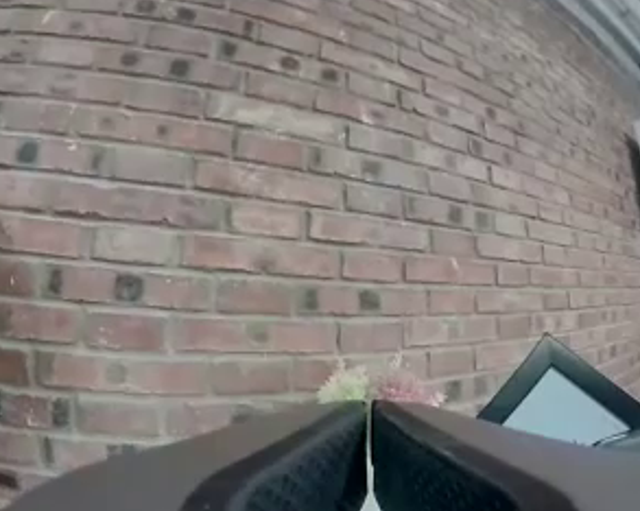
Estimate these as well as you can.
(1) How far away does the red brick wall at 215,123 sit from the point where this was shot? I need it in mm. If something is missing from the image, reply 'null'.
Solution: 523 mm.
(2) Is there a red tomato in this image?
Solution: No.
